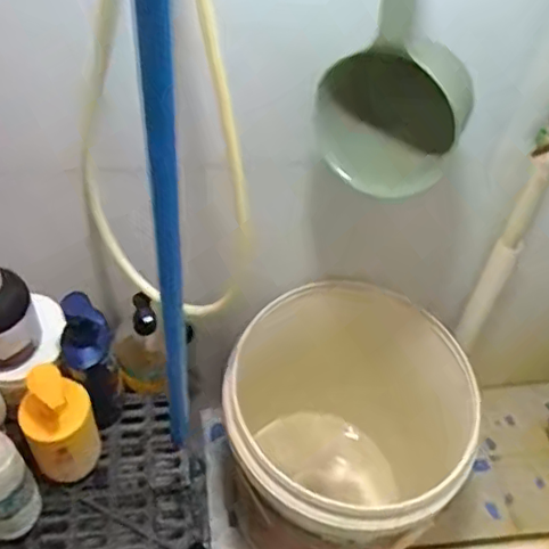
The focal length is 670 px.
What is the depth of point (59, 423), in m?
0.733
